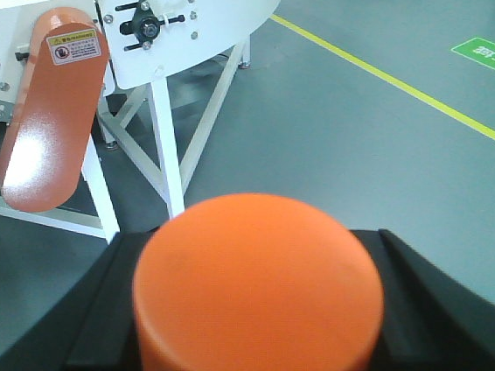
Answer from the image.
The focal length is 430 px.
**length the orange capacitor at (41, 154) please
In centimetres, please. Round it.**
38

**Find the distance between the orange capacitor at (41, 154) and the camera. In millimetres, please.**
777

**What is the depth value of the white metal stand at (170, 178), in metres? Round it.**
1.19

